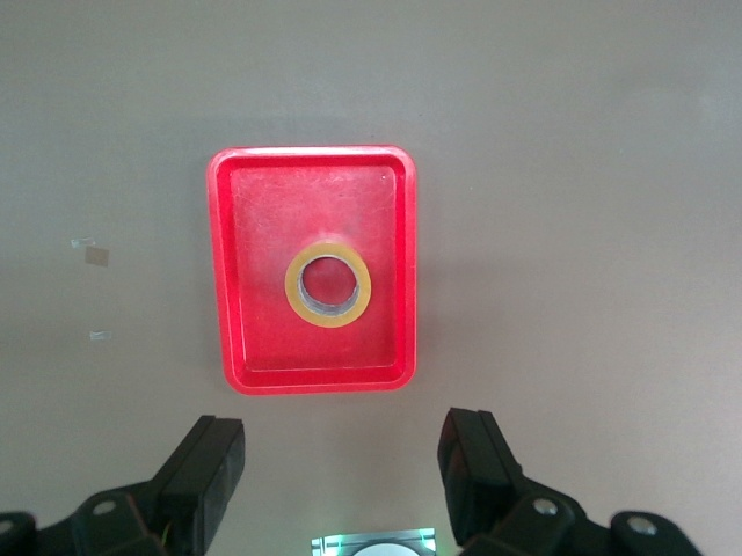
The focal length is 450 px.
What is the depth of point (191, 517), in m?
0.164
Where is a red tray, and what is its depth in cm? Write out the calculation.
Position in the image: (313, 222)
Endpoints: (310, 148), (313, 392)
Size in pixels = √((313 - 310)² + (392 - 148)²) = 244 px
Real size ≈ 32.8 cm
Distance from the camera = focal length · real size / size in pixels = 450 · 32.8 / 244 = 60.5 cm
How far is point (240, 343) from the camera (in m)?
0.628
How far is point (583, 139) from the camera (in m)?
0.600
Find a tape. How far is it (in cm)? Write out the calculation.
Position in the image: (326, 315)
Endpoints: (284, 284), (370, 284)
Size in pixels = 370 - 284 = 86 px
Real size ≈ 11.1 cm
Distance from the camera = focal length · real size / size in pixels = 450 · 11.1 / 86 = 58.1 cm
